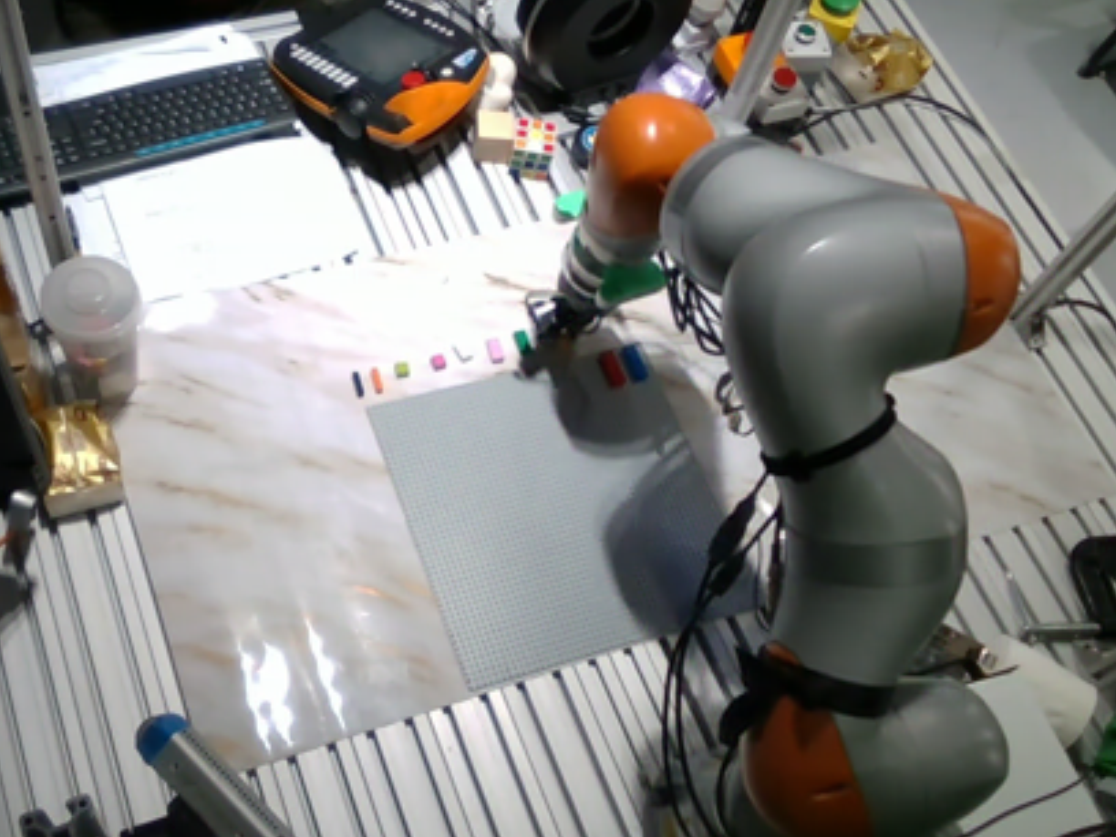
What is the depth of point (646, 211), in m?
1.237
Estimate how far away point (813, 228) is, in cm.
88.6
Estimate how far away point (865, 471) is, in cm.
90.3
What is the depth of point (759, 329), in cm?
88.7
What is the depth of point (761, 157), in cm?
104.2
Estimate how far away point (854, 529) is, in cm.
92.2
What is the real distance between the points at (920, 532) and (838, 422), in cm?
10.6
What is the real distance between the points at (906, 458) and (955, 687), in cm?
23.3
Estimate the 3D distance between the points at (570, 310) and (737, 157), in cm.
46.9
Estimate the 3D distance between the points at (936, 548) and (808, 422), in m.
0.139
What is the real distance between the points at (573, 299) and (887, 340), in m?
0.622
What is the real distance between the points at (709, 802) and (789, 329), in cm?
52.1
